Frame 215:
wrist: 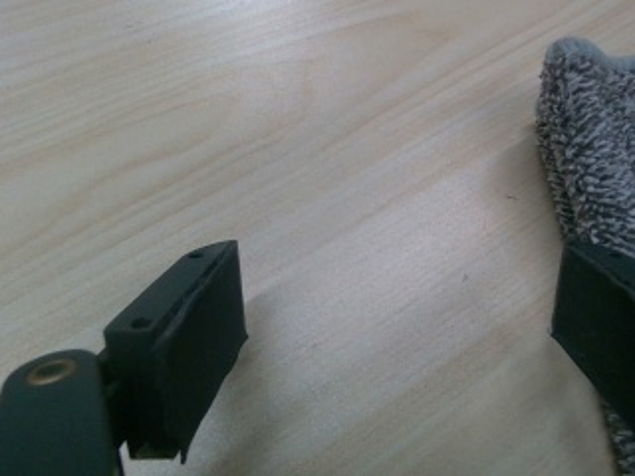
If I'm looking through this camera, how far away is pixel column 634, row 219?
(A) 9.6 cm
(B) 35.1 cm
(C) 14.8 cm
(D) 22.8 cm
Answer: A
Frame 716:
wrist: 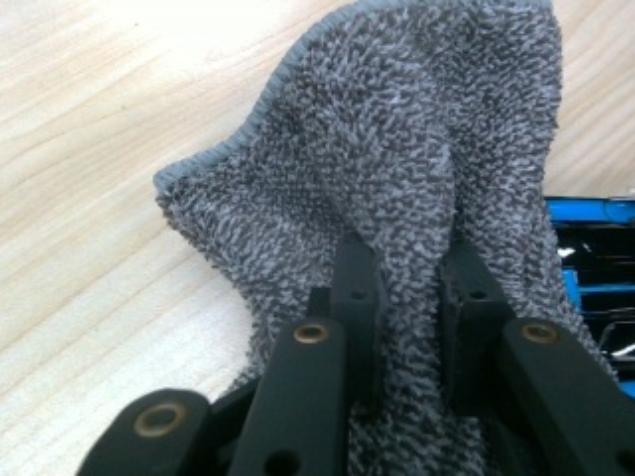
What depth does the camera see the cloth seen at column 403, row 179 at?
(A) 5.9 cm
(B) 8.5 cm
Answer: B
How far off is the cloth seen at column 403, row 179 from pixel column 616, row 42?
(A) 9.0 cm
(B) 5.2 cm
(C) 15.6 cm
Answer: C
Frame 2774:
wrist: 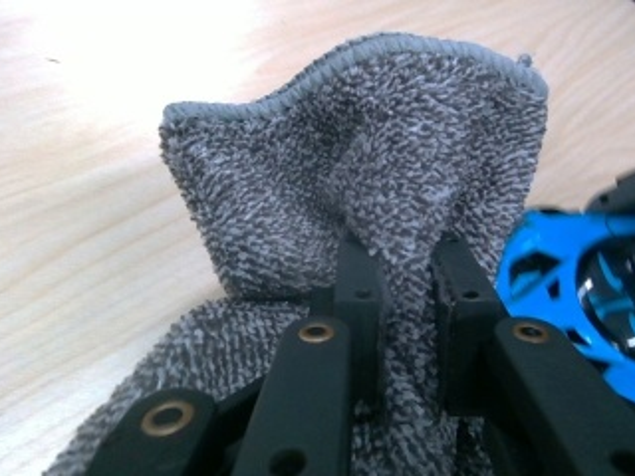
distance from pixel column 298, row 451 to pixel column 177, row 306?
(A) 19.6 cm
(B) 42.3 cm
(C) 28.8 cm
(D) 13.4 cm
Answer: D
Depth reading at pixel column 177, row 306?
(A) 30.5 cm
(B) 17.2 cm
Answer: B
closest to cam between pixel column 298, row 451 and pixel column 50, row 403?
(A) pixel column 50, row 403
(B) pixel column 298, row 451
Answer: B
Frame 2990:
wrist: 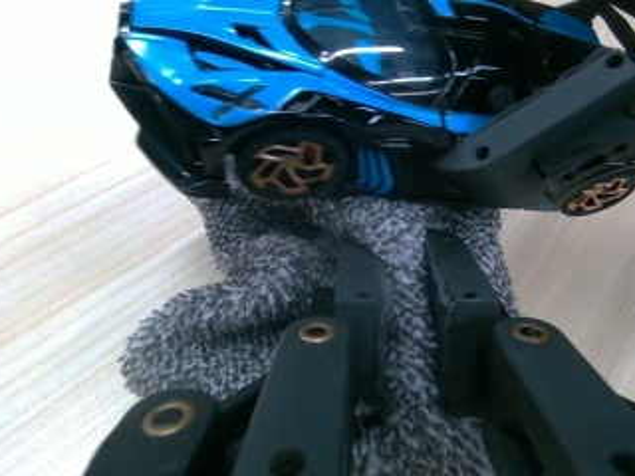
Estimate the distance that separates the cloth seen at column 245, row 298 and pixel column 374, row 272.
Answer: 2.6 cm.
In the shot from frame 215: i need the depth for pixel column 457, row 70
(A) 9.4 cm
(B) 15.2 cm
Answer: B
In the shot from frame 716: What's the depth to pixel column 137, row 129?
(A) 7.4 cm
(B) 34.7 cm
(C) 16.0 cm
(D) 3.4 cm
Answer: C
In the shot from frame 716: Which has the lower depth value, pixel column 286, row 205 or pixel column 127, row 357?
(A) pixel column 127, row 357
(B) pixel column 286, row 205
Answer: B
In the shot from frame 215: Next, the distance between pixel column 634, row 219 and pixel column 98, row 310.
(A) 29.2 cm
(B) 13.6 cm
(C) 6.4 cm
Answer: B
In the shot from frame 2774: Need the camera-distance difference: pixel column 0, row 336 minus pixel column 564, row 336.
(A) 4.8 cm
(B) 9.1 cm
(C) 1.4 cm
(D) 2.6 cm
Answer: B
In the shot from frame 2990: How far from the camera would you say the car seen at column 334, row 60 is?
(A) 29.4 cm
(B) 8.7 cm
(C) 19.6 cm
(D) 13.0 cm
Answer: B
